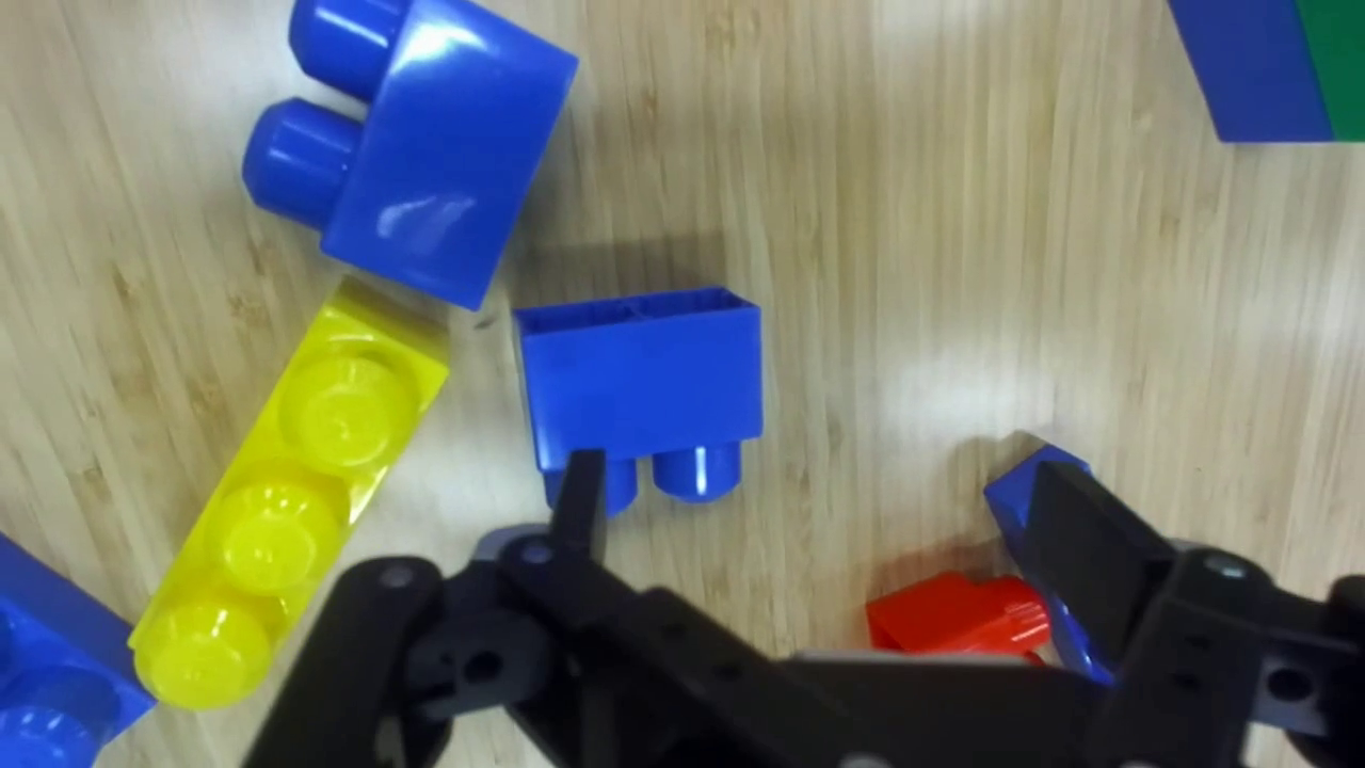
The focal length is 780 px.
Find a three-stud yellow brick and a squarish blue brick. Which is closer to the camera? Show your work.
Three-stud yellow brick: pixel (282, 532), depth ≈ 16.6 cm
Squarish blue brick: pixel (645, 374), depth ≈ 19.7 cm
Compare the depths: 16.6 < 19.7
Answer: three-stud yellow brick
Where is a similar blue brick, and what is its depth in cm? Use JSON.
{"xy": [447, 159], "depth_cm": 17.4}
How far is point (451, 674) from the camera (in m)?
0.109
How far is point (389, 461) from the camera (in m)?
0.170
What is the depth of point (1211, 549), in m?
0.121
